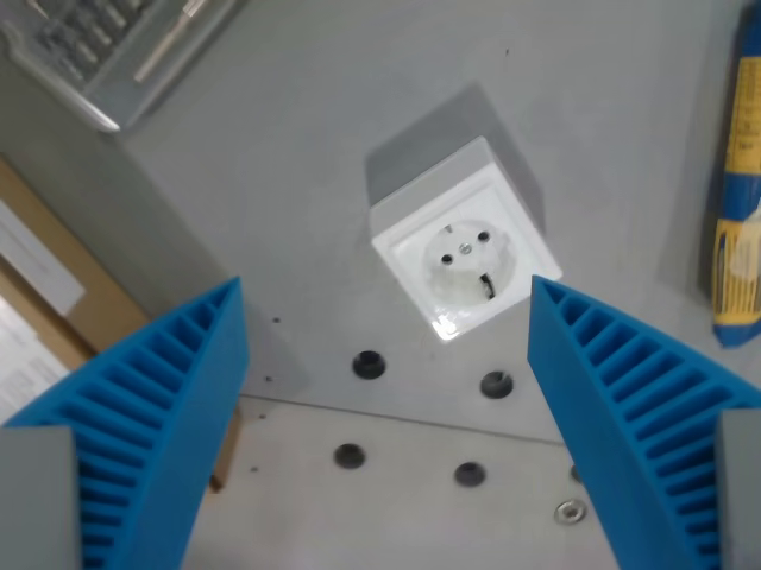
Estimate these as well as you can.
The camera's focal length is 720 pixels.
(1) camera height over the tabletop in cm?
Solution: Roughly 33.4 cm
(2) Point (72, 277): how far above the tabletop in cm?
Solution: Roughly 3.0 cm
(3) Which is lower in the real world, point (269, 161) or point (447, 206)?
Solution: Point (269, 161)
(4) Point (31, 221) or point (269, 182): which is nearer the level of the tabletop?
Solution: Point (269, 182)
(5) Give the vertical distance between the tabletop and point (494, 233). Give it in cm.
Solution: Roughly 4.1 cm
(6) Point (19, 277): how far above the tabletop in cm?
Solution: Roughly 5.6 cm
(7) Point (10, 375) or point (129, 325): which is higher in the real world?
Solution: Point (10, 375)
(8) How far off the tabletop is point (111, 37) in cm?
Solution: Roughly 1.5 cm
